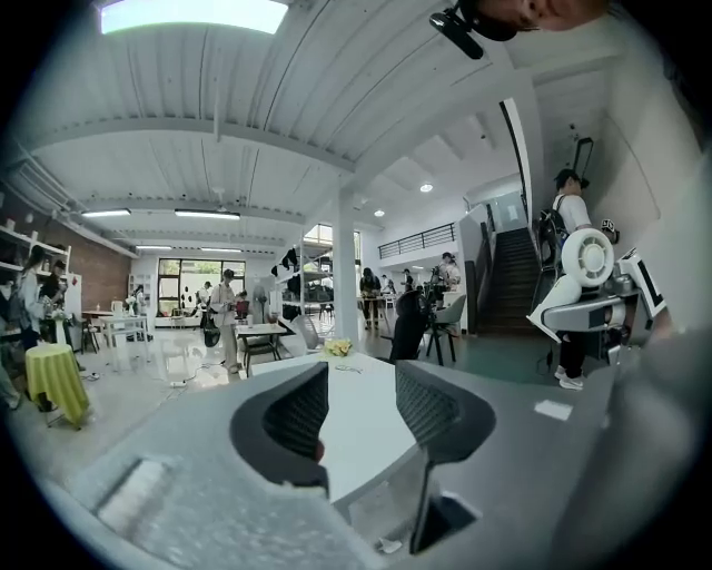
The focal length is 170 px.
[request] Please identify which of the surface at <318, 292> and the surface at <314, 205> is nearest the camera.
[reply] Pretty sure it's the surface at <318, 292>.
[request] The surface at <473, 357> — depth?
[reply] That's 5.7 ft.
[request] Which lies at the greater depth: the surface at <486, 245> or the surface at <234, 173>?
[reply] My answer is the surface at <486, 245>.
